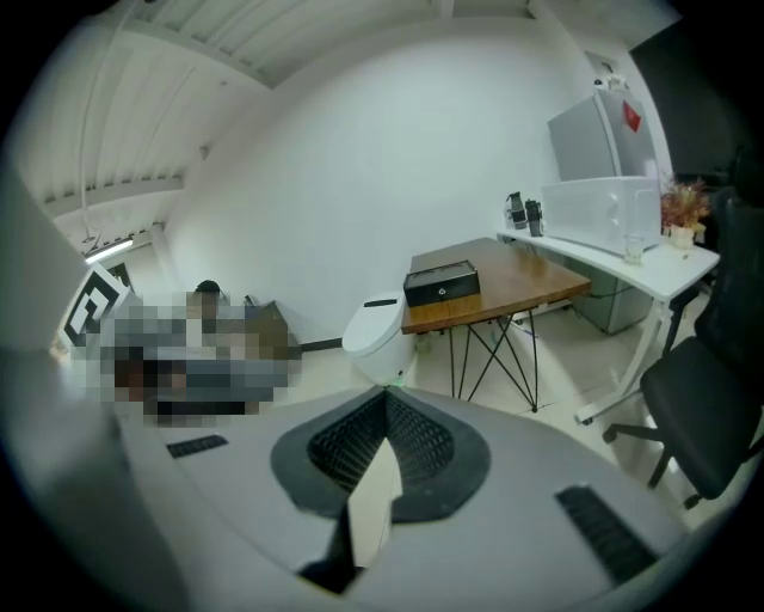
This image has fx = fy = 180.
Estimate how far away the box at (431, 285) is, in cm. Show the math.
Actual size ≈ 23.6 cm
Edge pixels: (404, 291), (477, 276)
Apparent size = √((477 − 404)² + (291 − 276)²) = 75 px
Distance from the camera = focal length × actual size ÷ apparent size = 180 × 23.6 ÷ 75 = 56.6 cm
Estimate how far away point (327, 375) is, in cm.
157.5
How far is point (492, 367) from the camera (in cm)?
106.0
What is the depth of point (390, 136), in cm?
103.0
